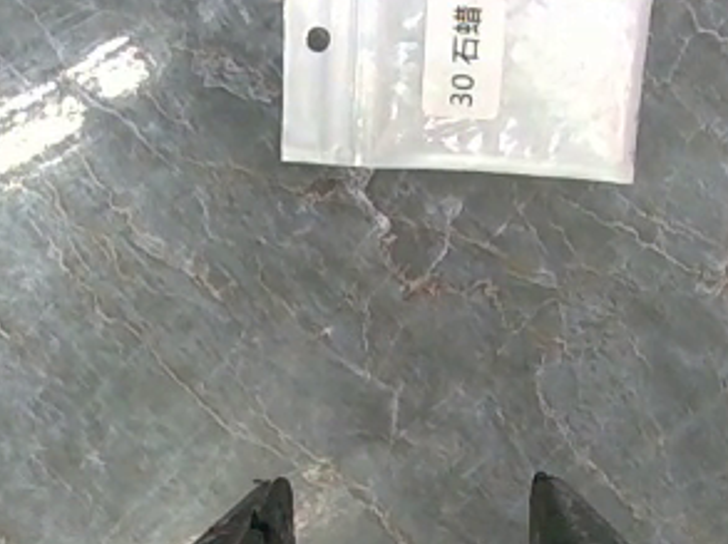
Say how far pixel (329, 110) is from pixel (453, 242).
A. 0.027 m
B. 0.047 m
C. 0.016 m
B. 0.047 m
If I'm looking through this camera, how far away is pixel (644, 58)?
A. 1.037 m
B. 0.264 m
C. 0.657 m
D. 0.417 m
B. 0.264 m
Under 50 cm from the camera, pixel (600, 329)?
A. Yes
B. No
A. Yes
